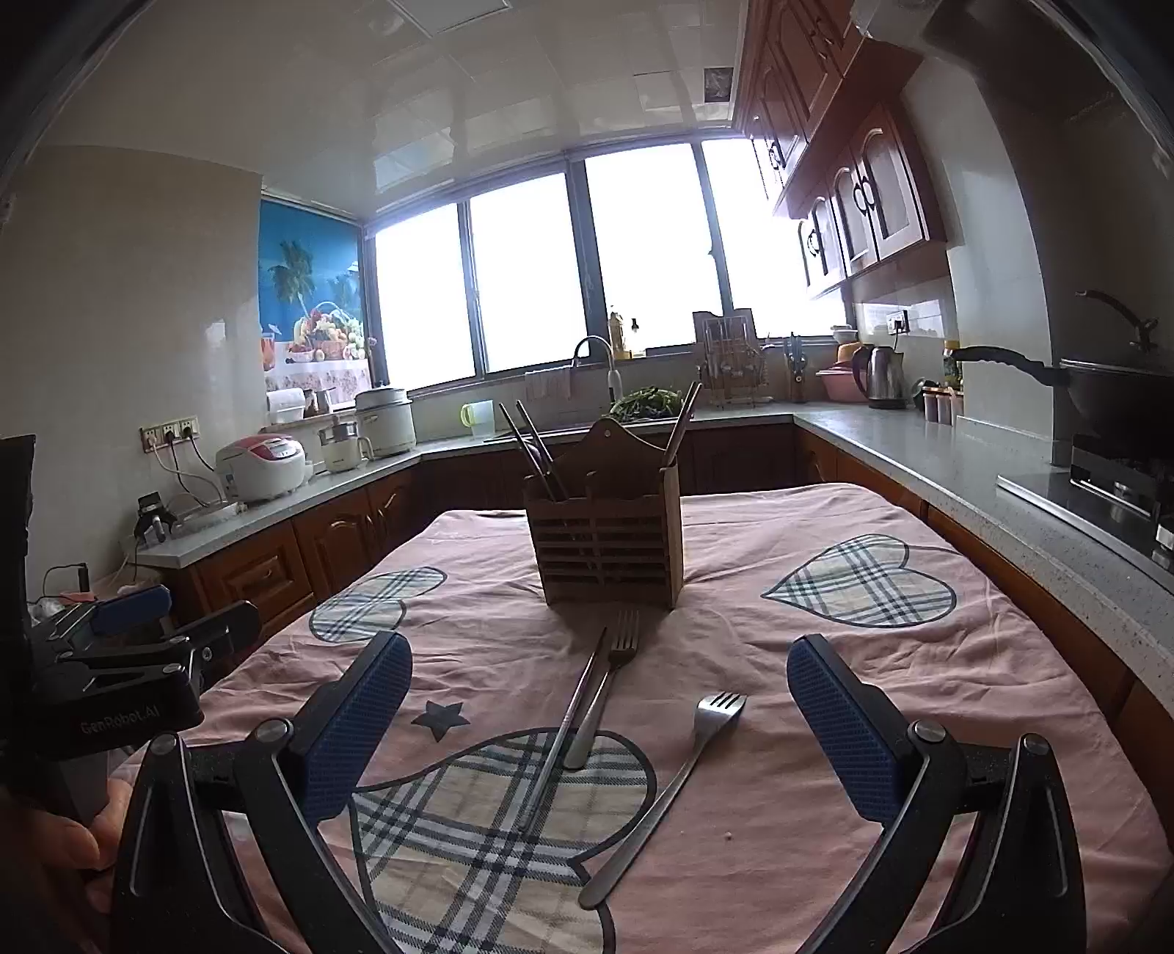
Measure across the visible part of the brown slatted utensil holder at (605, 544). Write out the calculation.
Physical span ≈ 18.9 cm
Edges: (598, 421), (607, 601)
Apparent span = √((607 - 598)² + (601 - 421)²) = 180 px
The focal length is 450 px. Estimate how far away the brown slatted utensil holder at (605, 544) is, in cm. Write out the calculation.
Depth = focal length · physical span / apparent span = 450 · 18.9 / 180 = 47.2 cm
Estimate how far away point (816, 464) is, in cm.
117.5
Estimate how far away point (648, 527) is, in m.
0.422
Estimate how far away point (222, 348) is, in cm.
123.9
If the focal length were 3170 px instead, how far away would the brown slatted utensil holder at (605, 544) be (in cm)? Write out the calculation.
Depth = focal length · physical span / apparent span = 3170 · 18.9 / 180 = 332.8 cm
